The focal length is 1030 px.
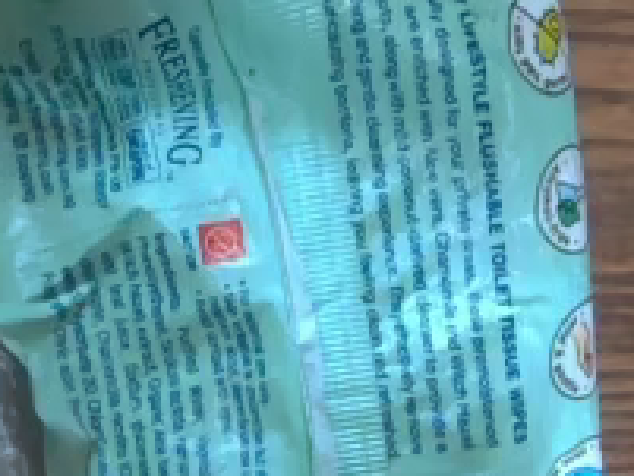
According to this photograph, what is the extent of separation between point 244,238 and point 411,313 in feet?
0.072

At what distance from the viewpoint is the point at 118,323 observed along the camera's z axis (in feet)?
0.382

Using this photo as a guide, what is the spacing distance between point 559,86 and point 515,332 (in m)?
0.030

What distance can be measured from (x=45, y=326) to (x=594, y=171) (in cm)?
10.9

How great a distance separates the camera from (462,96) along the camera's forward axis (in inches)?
4.68

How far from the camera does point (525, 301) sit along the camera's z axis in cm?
12.6

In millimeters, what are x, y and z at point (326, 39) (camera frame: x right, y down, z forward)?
(1, -22, 114)

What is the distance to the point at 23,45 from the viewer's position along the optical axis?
10.6 cm

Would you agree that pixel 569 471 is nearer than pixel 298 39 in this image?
No

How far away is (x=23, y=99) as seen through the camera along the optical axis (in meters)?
0.109

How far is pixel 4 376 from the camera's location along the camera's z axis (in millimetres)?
131

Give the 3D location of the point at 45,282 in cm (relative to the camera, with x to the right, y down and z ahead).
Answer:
(-3.1, 0.5, 11.6)

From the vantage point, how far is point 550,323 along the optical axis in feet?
0.417

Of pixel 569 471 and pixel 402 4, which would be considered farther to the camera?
pixel 569 471

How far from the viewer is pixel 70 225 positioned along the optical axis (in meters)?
0.115

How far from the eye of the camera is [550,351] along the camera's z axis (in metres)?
0.128

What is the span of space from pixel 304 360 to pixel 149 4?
47mm

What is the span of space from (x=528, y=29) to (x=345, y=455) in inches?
2.18

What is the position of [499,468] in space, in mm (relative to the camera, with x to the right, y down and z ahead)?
(22, 28, 129)
